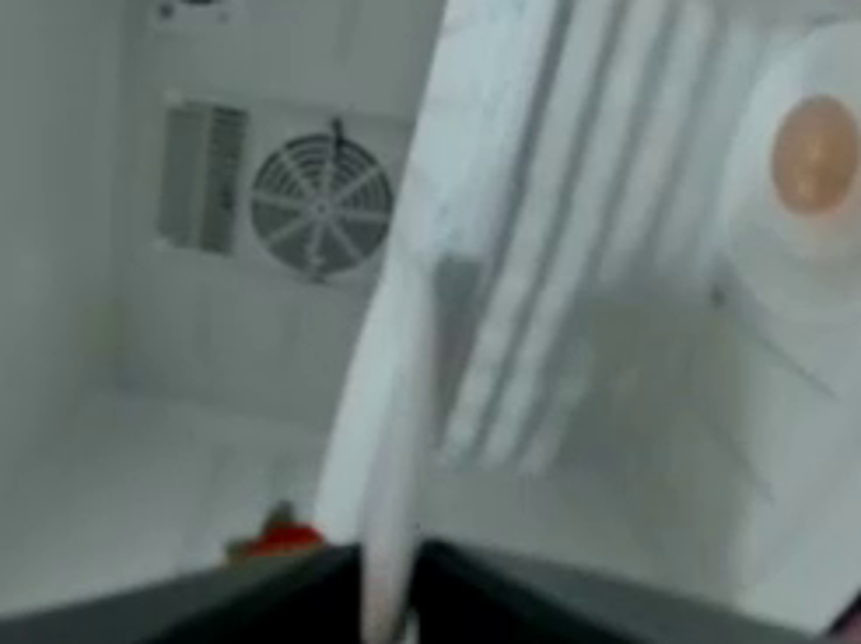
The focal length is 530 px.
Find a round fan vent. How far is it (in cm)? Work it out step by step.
Pixel: (320, 201)
Endpoints: (272, 254), (371, 155)
Size in pixels = sqrt((371 - 272)^2 + (254 - 155)^2) = 140 px
True size: about 8.1 cm
Distance from the camera = focal length * true size / size in pixels = 530 * 8.1 / 140 = 30.7 cm
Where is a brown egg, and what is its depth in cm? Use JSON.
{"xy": [820, 138], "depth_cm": 19.9}
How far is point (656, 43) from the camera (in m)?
0.267
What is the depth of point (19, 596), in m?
0.209
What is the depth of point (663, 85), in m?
0.277
